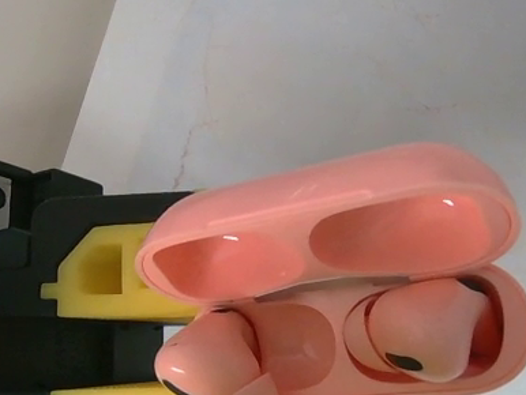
Hey, how wide's the seated earbud at (427, 334)?
Answer:
Approximately 0.015 metres.
What distance separates the seated earbud at (427, 334) from the camera?
Answer:
It's roughly 0.083 metres from the lens.
Report the longest visible dimension of the seated earbud at (427, 334).
Answer:
Roughly 0.021 metres.
